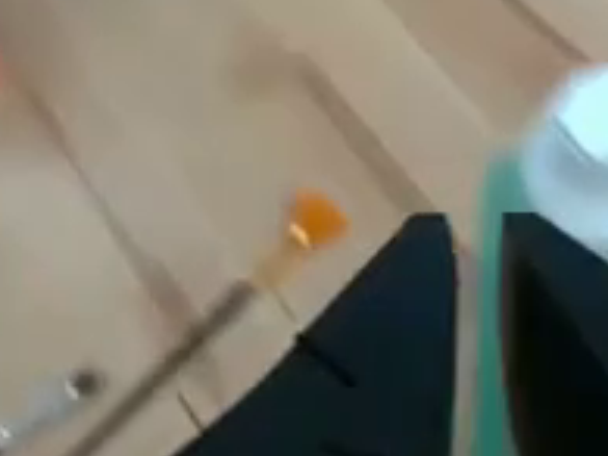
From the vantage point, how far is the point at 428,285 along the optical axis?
86mm

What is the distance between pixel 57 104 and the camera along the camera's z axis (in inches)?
20.21

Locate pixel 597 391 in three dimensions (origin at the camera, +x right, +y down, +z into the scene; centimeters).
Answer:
(2.1, 1.2, 7.4)

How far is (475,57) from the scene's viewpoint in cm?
46.2

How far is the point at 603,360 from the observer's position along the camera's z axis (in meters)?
0.07

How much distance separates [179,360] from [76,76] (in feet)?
0.54

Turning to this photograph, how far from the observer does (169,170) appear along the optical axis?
48.1cm

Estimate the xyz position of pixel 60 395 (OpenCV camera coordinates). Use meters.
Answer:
(-0.101, 0.068, 0.450)

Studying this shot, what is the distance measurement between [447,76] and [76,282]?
19.1cm

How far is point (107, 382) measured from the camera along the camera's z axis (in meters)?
0.45

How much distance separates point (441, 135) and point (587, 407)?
14.96 inches

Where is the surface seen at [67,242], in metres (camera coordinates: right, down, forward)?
(-0.107, 0.005, 0.480)

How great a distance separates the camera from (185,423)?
16.97 inches

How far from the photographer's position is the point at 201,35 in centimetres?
50.8

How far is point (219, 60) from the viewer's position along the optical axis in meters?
0.50

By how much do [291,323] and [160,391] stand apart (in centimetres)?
6.1
